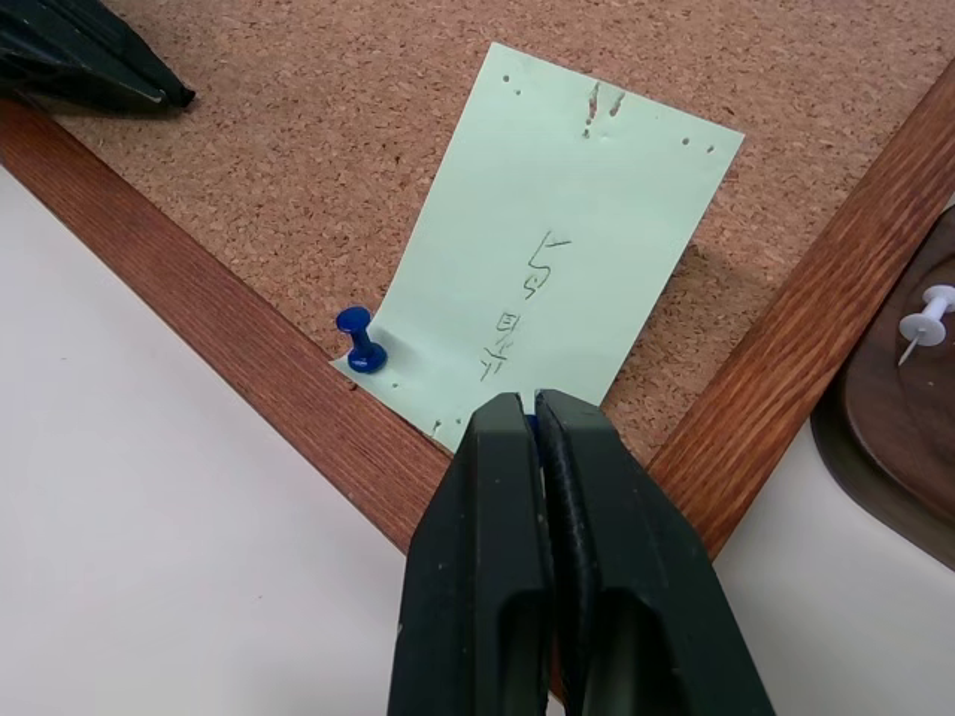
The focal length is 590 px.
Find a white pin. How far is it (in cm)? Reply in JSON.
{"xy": [922, 328], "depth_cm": 11.9}
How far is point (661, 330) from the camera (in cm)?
12.3
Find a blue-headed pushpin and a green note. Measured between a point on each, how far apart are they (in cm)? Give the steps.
Blue-headed pushpin: pixel (366, 358), depth ≈ 12.1 cm
Green note: pixel (575, 185), depth ≈ 11.3 cm
Difference in the image plane ≈ 5.3 cm
Depth difference = 12.1 - 11.3 = 0.8 cm
Total distance = sqrt(difference in the image plane^2 + depth difference^2) = sqrt(5.3^2 + 0.8^2) = 5.4 cm
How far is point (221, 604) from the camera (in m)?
0.112
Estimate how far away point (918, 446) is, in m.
0.110
